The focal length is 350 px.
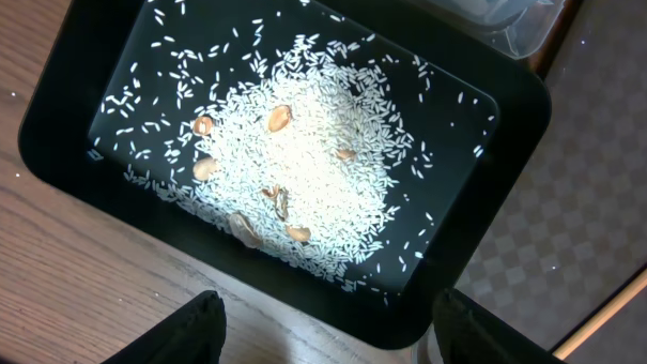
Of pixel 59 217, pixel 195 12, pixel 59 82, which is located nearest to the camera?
pixel 59 82

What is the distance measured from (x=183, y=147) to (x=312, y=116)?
9.3 cm

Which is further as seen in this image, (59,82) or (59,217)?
(59,217)

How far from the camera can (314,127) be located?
0.236 metres

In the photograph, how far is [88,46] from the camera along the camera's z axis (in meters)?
0.216

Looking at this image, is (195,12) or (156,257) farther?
(156,257)

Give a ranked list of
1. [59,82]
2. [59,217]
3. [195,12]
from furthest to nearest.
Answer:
[59,217] → [195,12] → [59,82]

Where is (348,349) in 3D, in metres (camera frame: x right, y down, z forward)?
(0.019, 0.127, 0.262)

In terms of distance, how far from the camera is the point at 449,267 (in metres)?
0.223

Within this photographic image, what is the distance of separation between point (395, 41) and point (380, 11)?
0.087ft

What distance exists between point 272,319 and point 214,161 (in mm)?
125

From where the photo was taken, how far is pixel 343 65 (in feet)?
0.770

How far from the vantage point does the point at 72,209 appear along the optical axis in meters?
0.254

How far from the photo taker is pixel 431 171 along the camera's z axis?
0.241 meters

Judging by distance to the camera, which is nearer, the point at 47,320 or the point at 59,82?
the point at 59,82

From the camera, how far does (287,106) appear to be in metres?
0.237

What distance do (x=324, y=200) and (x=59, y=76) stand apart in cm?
17.9

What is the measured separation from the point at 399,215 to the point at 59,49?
0.233 metres

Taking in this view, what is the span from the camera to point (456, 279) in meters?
0.212

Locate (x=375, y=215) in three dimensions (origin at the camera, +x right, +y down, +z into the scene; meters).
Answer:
(0.037, 0.024, 0.245)

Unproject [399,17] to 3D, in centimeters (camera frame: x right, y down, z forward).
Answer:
(4.5, -9.8, 20.7)

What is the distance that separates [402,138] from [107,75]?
0.679ft

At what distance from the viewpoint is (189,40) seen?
0.236 meters
